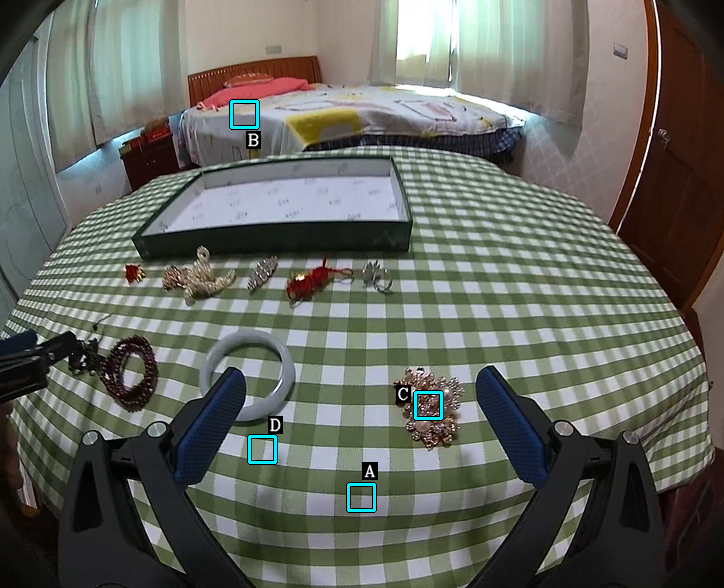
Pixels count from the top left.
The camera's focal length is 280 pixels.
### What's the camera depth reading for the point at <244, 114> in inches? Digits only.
29.2

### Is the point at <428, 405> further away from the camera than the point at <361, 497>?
yes

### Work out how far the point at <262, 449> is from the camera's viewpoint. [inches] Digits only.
5.4

